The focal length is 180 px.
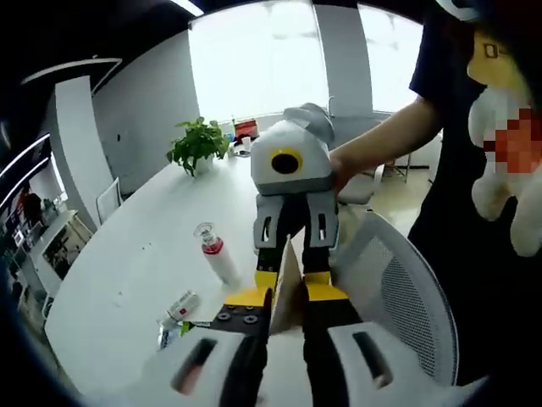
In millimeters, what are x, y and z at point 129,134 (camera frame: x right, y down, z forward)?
(-2565, -1206, 2200)

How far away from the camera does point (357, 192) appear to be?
1.28 m

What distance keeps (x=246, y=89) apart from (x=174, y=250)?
2298 millimetres

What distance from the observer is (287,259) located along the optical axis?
0.348 ft

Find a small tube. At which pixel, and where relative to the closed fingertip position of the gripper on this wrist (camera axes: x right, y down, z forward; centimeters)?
(179, 307), offset (-20.6, 18.0, 18.0)

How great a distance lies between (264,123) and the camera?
2.27m

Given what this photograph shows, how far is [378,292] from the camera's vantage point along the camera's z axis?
0.26m

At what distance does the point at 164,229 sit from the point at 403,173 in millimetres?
2993

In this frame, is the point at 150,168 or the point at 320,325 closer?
the point at 320,325

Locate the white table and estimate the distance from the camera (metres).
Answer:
(144, 246), 0.528 metres

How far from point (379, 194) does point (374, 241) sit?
199.4cm

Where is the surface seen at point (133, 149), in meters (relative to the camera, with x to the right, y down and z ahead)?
(-2.525, -0.950, 2.356)

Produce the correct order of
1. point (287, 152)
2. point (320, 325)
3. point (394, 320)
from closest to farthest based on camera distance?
point (320, 325)
point (287, 152)
point (394, 320)

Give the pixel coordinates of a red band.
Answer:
(212, 249)

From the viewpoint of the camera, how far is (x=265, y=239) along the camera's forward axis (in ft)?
0.60

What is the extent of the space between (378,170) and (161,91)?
2.98 metres

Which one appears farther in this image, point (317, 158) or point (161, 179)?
point (161, 179)

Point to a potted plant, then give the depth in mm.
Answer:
(196, 146), 890 mm

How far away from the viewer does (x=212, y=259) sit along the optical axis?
0.32 metres

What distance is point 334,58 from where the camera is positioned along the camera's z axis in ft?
5.51

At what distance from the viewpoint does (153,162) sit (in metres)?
2.52
